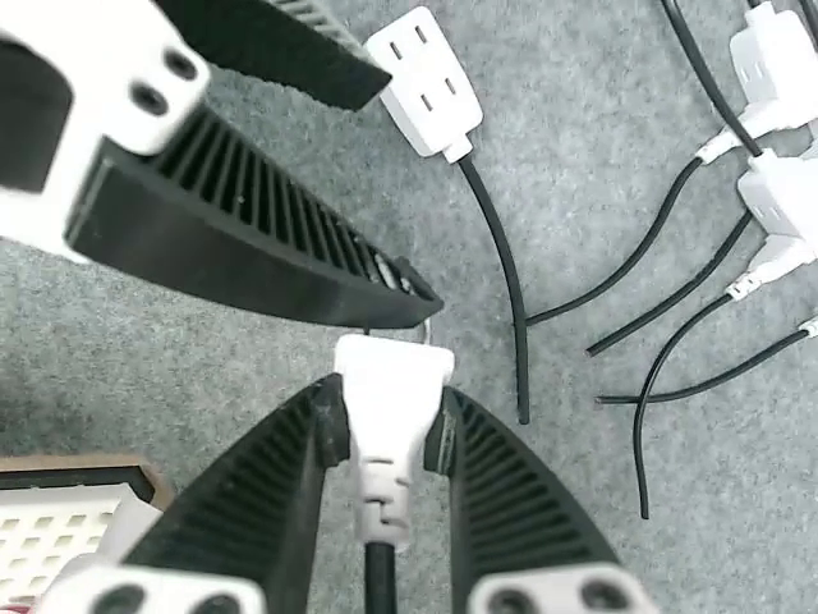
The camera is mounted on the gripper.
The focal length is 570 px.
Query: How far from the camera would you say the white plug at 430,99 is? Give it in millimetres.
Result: Roughly 226 millimetres.
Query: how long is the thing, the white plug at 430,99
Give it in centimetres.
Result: Probably 5.7 centimetres.
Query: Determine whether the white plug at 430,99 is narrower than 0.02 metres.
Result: No
